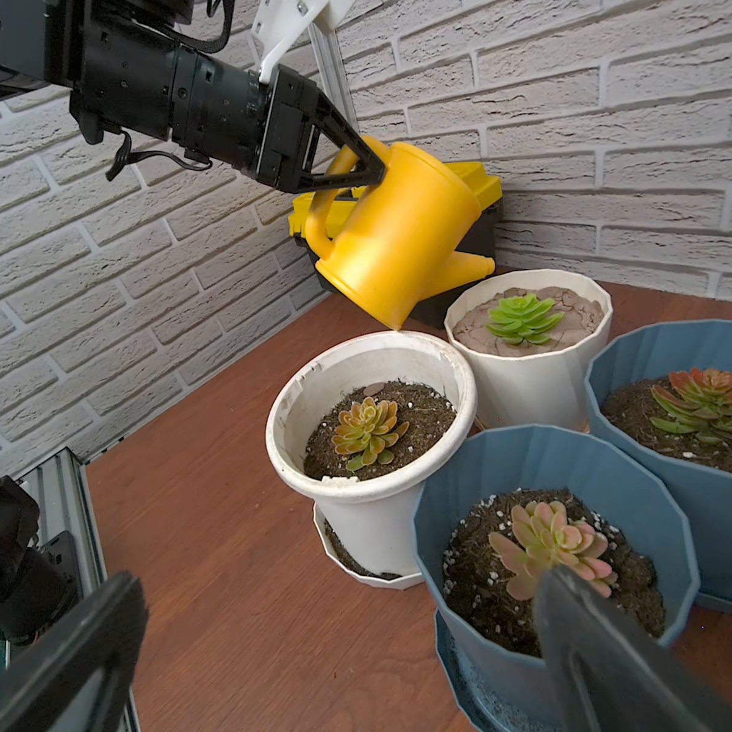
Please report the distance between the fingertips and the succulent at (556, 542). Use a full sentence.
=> From the fingertips, the distance to the succulent at (556, 542) comes to 188 millimeters.
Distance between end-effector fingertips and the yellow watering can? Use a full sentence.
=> The straight-line distance between the gripper tips and the yellow watering can is 261 millimeters.
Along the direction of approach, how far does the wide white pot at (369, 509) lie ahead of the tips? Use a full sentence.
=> Moving straight along its axis, the tool tip reaches the level of the wide white pot at (369, 509) after 150 millimeters.
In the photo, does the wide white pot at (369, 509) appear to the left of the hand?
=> No
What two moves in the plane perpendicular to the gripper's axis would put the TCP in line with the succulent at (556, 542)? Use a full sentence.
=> The alignment correction needed for the succulent at (556, 542) in the gripper frame is 119 millimeters right and 102 millimeters down.
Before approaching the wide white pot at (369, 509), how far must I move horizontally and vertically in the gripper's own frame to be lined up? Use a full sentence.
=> To line the gripper up with the wide white pot at (369, 509) in its own frame, it should move 16 millimeters right and 127 millimeters down.
